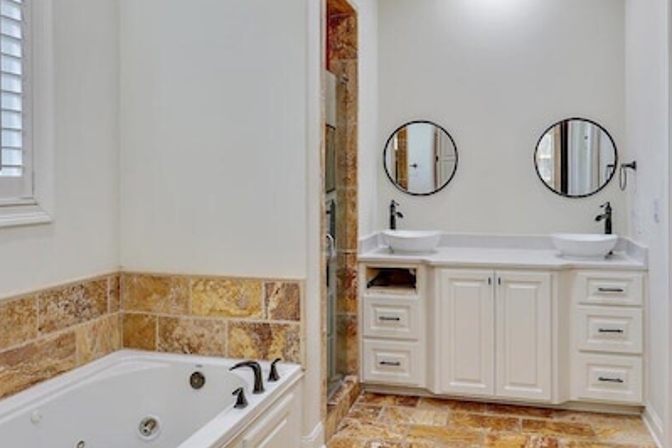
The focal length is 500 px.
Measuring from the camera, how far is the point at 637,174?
112 inches

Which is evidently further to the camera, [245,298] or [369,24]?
[369,24]

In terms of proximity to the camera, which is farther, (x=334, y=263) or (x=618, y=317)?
(x=334, y=263)

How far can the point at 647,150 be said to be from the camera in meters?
2.59

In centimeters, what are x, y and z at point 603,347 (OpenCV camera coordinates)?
(156, 72, 279)

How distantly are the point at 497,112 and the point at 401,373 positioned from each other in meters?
1.89

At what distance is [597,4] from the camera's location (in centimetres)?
314

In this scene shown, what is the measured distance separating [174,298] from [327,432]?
106cm

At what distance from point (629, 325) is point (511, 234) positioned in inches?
38.6

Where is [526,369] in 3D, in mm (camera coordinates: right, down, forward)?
(1145, 866, 2938)

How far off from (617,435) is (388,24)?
304 centimetres

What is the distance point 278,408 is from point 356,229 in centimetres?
125

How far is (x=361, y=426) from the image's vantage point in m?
2.94

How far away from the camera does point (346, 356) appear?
3360mm

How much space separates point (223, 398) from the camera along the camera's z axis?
2.46 m

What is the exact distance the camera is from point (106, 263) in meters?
2.78

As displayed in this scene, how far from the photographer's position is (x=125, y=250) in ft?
9.33

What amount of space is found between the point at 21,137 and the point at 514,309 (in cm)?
260

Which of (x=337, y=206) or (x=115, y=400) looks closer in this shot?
(x=115, y=400)

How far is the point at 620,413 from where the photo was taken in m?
2.87

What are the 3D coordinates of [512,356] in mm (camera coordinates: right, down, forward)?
(1069, 789, 2956)
